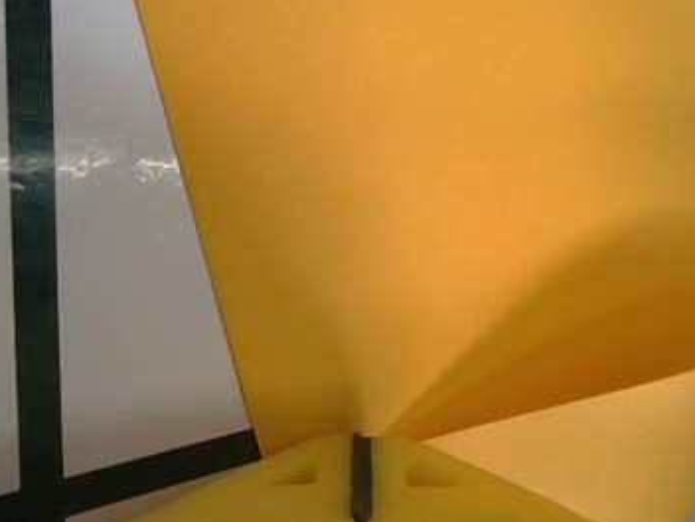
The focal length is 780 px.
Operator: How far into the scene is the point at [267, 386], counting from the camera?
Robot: 8.9 centimeters
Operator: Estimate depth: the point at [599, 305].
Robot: 12.4 centimeters
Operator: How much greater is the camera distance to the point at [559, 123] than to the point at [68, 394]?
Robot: 3.6 centimeters
